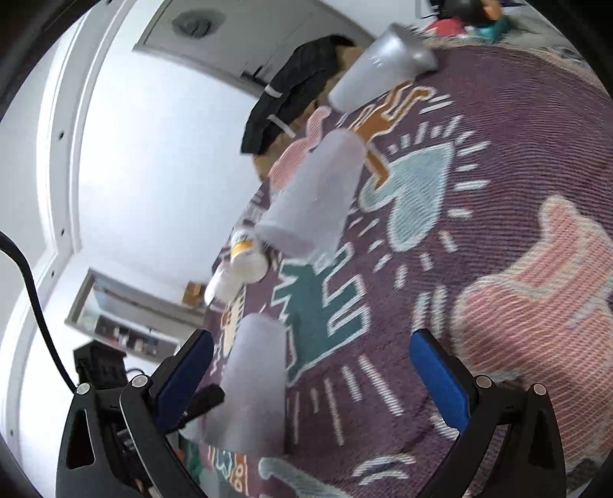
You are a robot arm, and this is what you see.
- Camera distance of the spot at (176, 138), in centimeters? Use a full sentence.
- The range from the camera to the spot at (176, 138) is 143.0cm.
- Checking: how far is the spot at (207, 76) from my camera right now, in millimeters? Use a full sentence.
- Seen from the camera, the spot at (207, 76) lies at a depth of 1132mm.
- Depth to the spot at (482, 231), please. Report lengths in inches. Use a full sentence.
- The spot at (482, 231) is at a depth of 4.7in.
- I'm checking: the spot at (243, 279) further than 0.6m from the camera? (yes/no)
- No.
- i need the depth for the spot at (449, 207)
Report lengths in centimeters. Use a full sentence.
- The distance from the camera to the spot at (449, 207) is 14.8cm.
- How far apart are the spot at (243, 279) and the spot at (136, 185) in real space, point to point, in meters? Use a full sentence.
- From the spot at (243, 279) to the spot at (136, 185) it is 2.030m.
